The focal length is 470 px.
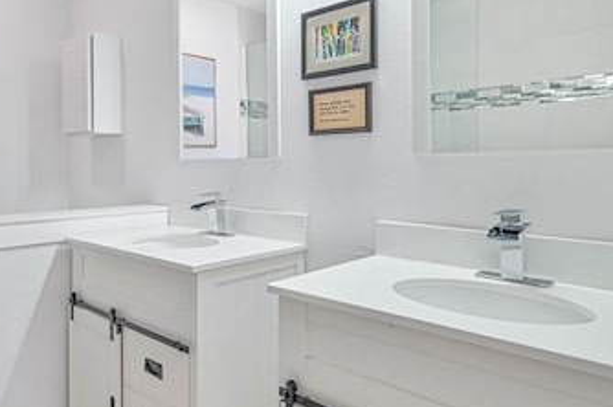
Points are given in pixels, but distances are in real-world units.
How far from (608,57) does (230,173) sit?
1.25m

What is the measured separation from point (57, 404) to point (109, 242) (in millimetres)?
736

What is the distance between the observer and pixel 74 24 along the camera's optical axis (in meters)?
2.70

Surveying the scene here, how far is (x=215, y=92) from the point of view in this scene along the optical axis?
1978 millimetres

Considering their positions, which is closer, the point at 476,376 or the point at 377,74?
the point at 476,376

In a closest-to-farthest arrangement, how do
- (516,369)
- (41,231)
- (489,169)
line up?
(516,369), (489,169), (41,231)

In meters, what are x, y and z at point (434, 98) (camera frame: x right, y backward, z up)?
(0.36, -1.46, 0.32)

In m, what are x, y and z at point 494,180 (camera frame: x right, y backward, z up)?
(0.48, -1.35, 0.07)

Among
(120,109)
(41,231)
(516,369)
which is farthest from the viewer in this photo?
(120,109)

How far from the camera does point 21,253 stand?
1631 mm

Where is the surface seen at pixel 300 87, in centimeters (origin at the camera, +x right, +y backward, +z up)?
(-4, -169, 42)

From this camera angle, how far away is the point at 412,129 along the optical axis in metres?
1.47

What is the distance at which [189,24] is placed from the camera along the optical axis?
6.73 feet

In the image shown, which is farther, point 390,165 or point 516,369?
point 390,165

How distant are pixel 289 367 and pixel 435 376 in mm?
346

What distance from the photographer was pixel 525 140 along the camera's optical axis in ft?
4.37

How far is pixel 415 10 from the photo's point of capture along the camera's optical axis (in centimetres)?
144

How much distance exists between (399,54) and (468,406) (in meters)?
1.00

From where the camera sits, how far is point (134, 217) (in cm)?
202

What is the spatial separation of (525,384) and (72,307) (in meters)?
1.58

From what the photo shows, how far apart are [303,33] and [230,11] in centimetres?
43

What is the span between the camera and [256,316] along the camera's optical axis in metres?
1.52

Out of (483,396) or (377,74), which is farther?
(377,74)
